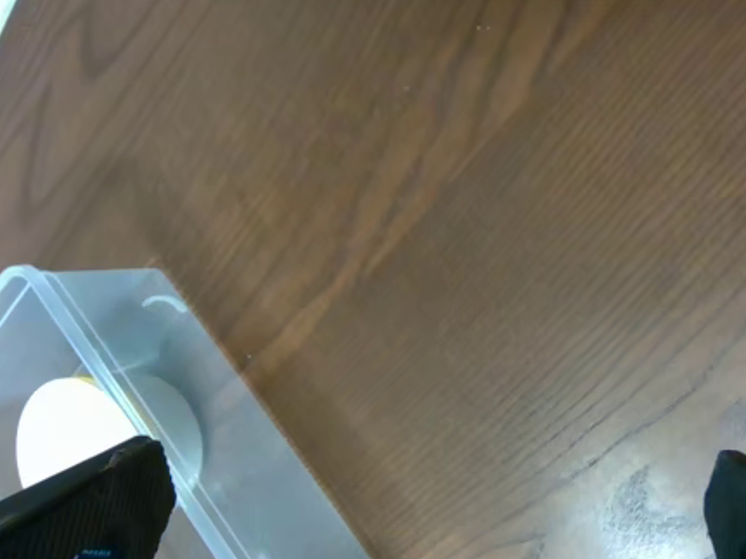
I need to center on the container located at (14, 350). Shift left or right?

left

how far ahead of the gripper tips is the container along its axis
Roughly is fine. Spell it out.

two hundred thirty-eight millimetres

